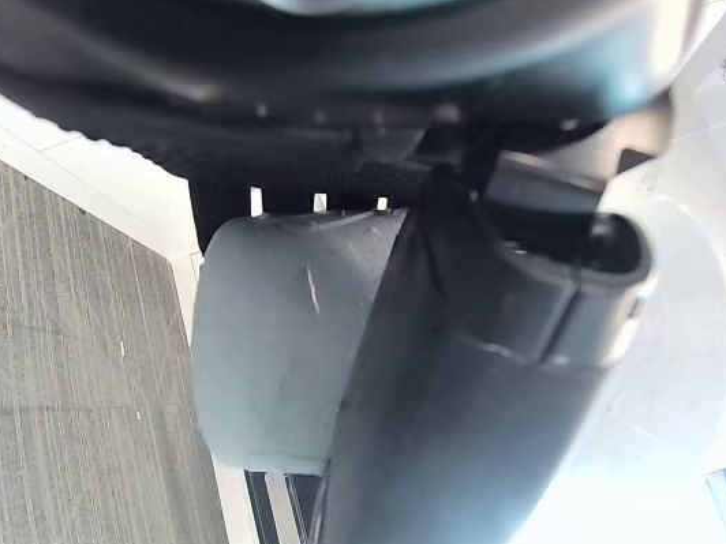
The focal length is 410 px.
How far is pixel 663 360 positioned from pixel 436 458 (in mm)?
59

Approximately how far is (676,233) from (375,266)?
6.8cm

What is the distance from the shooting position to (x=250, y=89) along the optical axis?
0.05 metres

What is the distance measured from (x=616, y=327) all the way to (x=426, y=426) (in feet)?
0.10

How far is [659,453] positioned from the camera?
90mm

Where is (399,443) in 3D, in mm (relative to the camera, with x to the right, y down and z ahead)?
(5, 27, 63)

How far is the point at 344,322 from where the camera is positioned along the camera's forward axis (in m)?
0.09

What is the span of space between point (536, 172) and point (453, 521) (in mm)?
56

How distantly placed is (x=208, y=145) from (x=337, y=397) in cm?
5.8

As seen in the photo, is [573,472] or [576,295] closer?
[576,295]

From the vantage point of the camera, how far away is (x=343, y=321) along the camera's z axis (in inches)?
3.70

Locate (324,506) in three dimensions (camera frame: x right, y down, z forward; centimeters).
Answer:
(-0.8, 4.5, 7.7)

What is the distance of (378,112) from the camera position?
0.172ft

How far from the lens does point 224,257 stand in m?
0.10

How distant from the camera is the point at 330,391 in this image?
0.09m

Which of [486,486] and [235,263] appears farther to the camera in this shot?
[235,263]

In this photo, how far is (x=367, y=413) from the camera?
0.07 metres

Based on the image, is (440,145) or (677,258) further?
(677,258)

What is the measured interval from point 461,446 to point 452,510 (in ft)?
0.04

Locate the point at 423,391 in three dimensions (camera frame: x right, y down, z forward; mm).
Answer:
(9, 18, 60)

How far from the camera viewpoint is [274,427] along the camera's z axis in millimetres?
93
